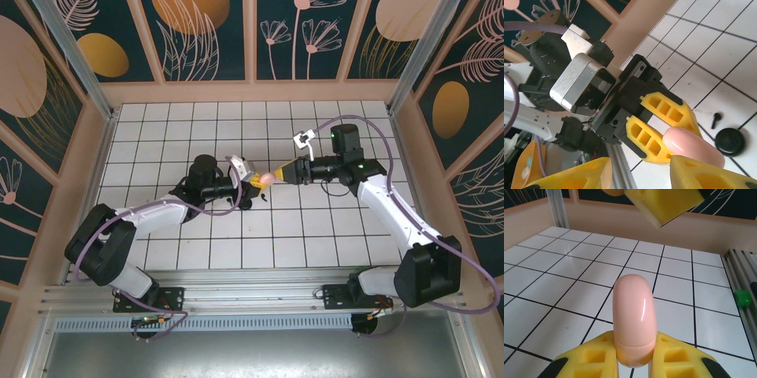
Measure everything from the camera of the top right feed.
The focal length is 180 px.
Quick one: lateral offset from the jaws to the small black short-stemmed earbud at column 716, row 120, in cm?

14.9 cm to the right

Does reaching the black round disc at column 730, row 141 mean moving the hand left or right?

right

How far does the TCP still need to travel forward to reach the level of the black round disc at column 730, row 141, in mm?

165 mm

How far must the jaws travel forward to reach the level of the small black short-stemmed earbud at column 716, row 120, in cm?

21.9 cm

